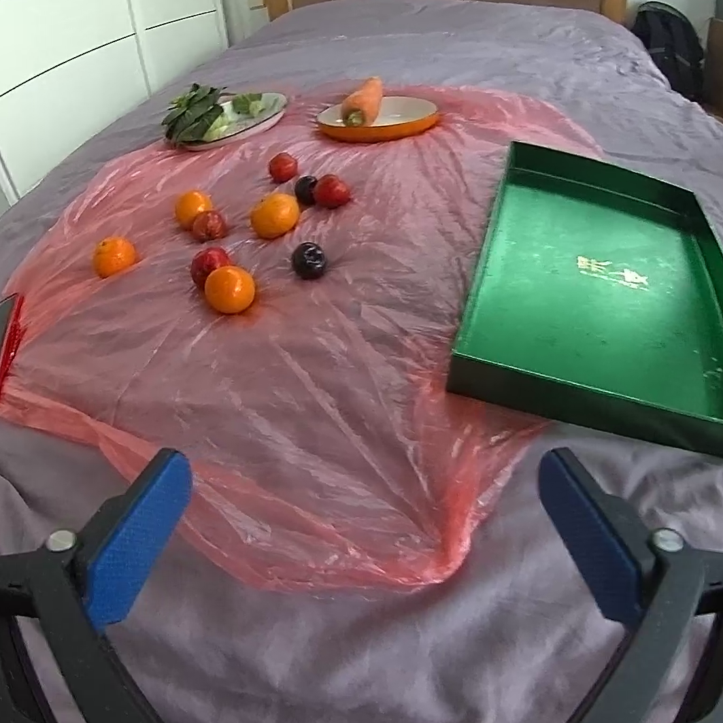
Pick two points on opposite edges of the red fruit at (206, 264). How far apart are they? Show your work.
True size ≈ 3.5 cm
Edge pixels: (191, 278), (224, 249)
Size in the image = √((224 - 191)² + (278 - 249)²) = 44 px
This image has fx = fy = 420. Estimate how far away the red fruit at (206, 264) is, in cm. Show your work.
Distance from the camera = focal length × true size / size in the image = 420 × 3.5 / 44 = 33.4 cm
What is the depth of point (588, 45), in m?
0.966
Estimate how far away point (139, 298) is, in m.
0.316
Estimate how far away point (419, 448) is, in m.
0.209
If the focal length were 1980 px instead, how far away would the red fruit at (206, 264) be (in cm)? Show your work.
Distance from the camera = focal length × true size / size in the image = 1980 × 3.5 / 44 = 157.5 cm
